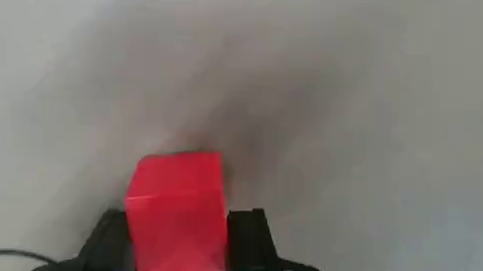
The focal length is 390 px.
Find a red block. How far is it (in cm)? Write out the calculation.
Position in the image: (177, 219)
Edge pixels: (127, 218), (225, 211)
Size in the image = √((225 − 127)² + (218 − 211)²) = 98 px
Physical size ≈ 3.3 cm
Depth = focal length × physical size / size in the image = 390 × 3.3 / 98 = 13.1 cm
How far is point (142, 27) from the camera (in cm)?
15.7
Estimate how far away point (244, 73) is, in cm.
16.3
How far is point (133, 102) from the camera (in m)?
0.165
